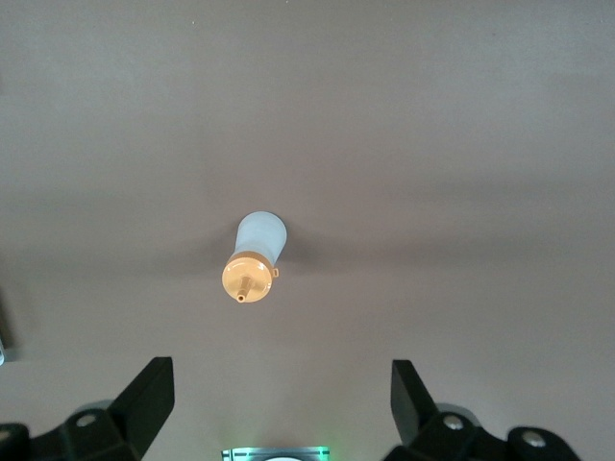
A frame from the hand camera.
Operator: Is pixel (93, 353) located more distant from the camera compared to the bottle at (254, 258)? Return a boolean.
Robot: True
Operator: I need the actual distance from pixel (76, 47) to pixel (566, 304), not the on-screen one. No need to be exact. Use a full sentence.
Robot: Pixel (76, 47) and pixel (566, 304) are 0.80 m apart.
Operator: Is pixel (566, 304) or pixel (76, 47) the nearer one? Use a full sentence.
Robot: The nearer to the camera, of pixel (566, 304) and pixel (76, 47), is pixel (76, 47).
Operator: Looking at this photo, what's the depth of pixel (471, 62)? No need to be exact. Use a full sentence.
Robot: The estimated depth of pixel (471, 62) from the camera is 0.48 m.
